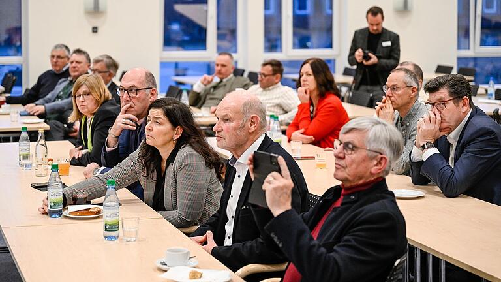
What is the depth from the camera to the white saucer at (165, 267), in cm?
271.5
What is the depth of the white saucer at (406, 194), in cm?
386.7
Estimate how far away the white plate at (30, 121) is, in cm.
719.5
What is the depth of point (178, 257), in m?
2.695
